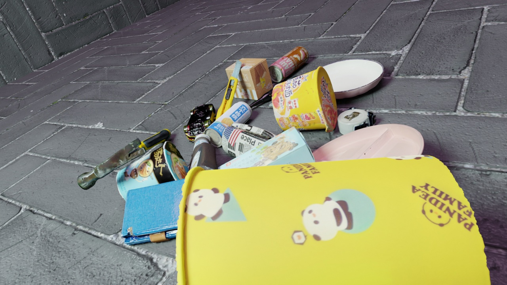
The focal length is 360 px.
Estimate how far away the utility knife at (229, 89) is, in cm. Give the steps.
Edge pixels: (238, 60), (217, 119)
Real span across the line of sight ≈ 16.7 cm
Span in pixels = √((238 − 217)² + (119 − 60)²) = 63 px
Depth = focal length × real span ÷ span in pixels = 360 × 16.7 ÷ 63 = 95.4 cm
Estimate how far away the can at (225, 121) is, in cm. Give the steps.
Edge pixels: (210, 142), (249, 105)
Real span across the line of sight ≈ 13.0 cm
Span in pixels = √((249 − 210)² + (142 − 105)²) = 54 px
Depth = focal length × real span ÷ span in pixels = 360 × 13.0 ÷ 54 = 86.7 cm
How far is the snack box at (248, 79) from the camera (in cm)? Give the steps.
Edge pixels: (228, 79), (271, 79)
Real span across the line of sight ≈ 12.3 cm
Span in pixels = 271 − 228 = 43 px
Depth = focal length × real span ÷ span in pixels = 360 × 12.3 ÷ 43 = 103.0 cm
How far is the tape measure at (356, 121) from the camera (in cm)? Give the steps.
Edge pixels: (338, 128), (375, 115)
Real span across the line of sight ≈ 8.2 cm
Span in pixels = √((375 − 338)² + (128 − 115)²) = 39 px
Depth = focal length × real span ÷ span in pixels = 360 × 8.2 ÷ 39 = 75.7 cm
